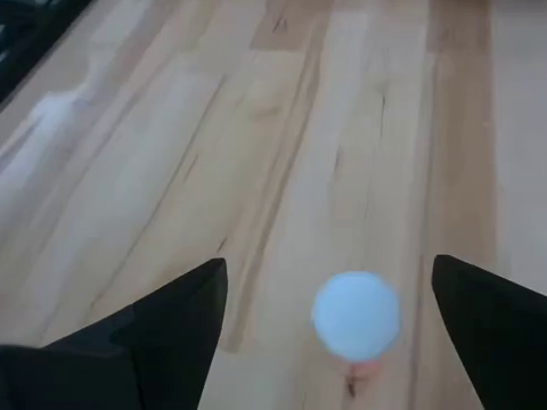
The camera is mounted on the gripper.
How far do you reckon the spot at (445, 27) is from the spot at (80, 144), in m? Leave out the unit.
0.274
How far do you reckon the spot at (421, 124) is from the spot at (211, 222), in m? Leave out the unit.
0.137
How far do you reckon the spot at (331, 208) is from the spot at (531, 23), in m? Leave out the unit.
0.206
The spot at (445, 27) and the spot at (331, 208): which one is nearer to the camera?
spot at (331, 208)
